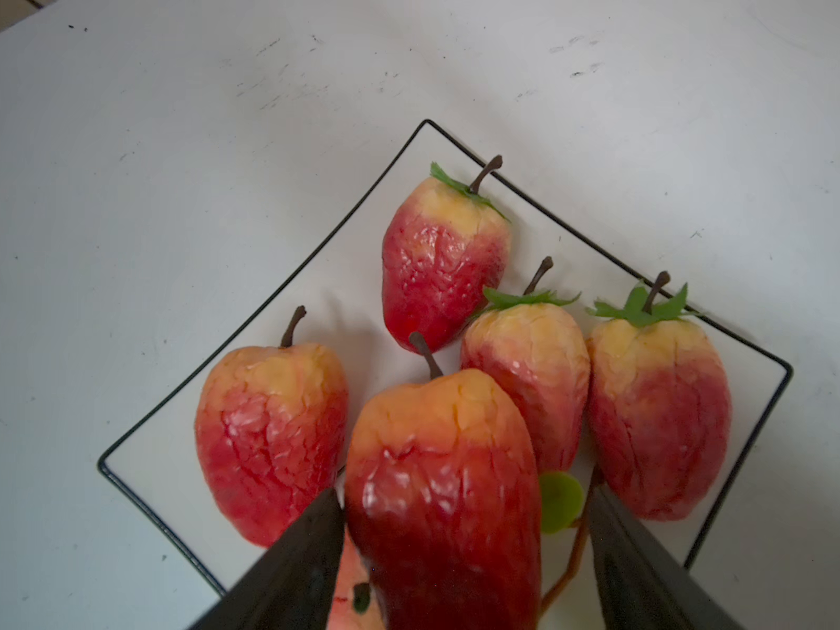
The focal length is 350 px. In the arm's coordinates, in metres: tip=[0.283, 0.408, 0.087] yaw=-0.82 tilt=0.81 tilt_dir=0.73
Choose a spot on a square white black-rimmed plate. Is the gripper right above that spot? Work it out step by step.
Square white black-rimmed plate: at (151, 464)
Going straight down, the gripper lands at: (461, 507)
Gap right in the picture: about -0.148 m
Gap up in the picture: about 0.007 m
Picture right, in the arm's axes = (cos(yaw), sin(yaw)) = (cos(-0.82), sin(-0.82)) = (0.682, -0.731)
Picture up, in the arm's axes = (-sin(yaw), cos(yaw)) = (0.731, 0.682)
Move = gap right * picture right + gap up * picture up = -0.148 * (0.682, -0.731) + 0.007 * (0.731, 0.682) = (-0.096, 0.113) m
Target = tip + move = (0.283, 0.408) + (-0.096, 0.113) = (0.187, 0.521) m
Distance to move = sqrt((-0.096)^2 + 0.113^2) = 0.148 m
Lined up (within 0.02 m)? 0.148 >= 0.02, so no
